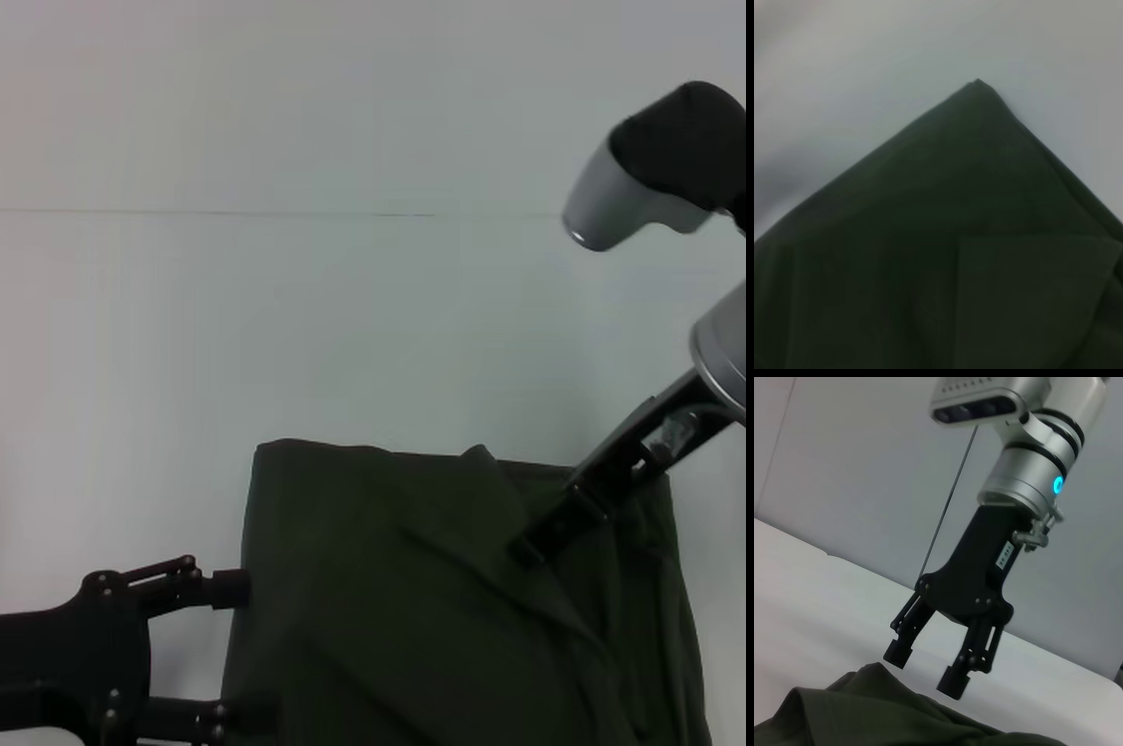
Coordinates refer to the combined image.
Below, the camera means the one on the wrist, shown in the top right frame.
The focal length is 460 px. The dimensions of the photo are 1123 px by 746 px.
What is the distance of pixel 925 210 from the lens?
303mm

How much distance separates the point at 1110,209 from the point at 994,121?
94 millimetres

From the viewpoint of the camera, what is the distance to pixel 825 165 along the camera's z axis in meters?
0.343

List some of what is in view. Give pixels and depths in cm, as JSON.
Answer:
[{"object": "shirt", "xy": [936, 254], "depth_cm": 29.1}]

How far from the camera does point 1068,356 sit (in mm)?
255

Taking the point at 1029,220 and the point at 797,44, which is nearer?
the point at 1029,220

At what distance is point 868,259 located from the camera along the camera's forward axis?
29.6 centimetres

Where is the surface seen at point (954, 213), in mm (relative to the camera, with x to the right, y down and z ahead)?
(11, 19, 300)

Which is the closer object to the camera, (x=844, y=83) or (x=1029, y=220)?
(x=1029, y=220)

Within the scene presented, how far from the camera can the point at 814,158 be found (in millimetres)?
348

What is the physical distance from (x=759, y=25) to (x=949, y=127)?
0.216 meters

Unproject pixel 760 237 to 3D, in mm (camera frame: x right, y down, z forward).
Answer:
(-125, 37, 326)

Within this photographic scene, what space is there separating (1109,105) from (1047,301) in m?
0.139

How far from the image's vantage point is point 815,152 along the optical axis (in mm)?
350

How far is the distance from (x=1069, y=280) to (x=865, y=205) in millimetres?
136

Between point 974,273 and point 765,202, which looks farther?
point 765,202

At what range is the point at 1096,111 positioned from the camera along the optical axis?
315 millimetres

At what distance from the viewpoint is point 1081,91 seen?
32.3 cm
